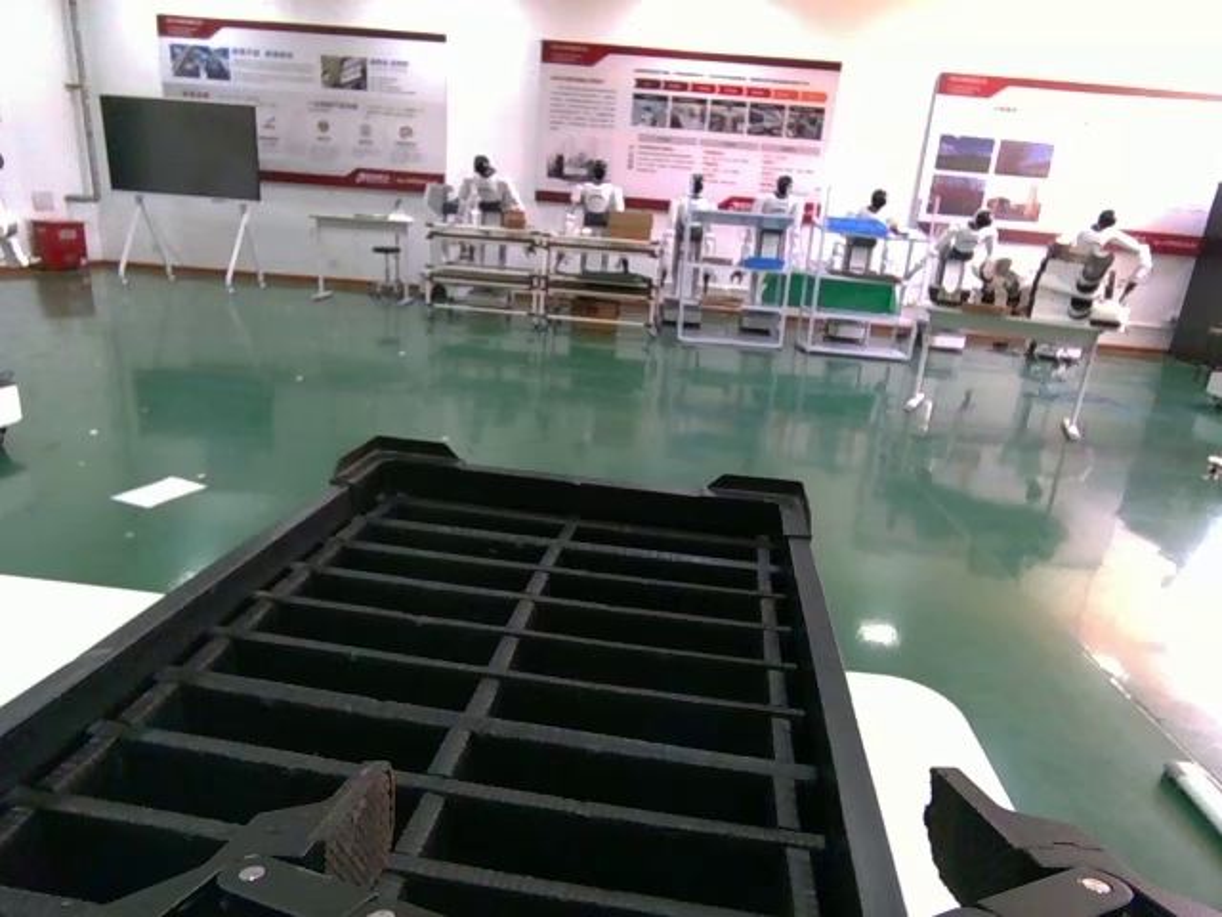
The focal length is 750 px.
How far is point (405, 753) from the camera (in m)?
0.33
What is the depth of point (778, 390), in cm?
469.1
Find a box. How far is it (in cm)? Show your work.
Position in the image: (58, 237)
Opposite edges: (59, 220), (59, 270)
Size in the image = 270 - 220 = 50 px
Actual size ≈ 42.2 cm
Distance from the camera = focal length · actual size / size in the image = 750 · 42.2 / 50 = 633.0 cm
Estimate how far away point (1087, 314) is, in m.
4.15
